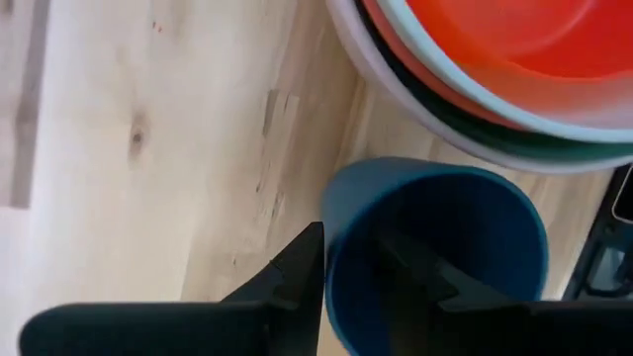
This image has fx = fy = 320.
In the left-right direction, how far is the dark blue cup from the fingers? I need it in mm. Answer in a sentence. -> My estimate is 50 mm right.
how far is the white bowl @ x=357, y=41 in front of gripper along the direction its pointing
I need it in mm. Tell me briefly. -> Around 11 mm to go.
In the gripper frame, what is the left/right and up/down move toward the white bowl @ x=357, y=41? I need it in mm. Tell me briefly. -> Approximately 2 mm right and 62 mm up.
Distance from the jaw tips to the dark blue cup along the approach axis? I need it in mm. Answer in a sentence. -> It's 31 mm.
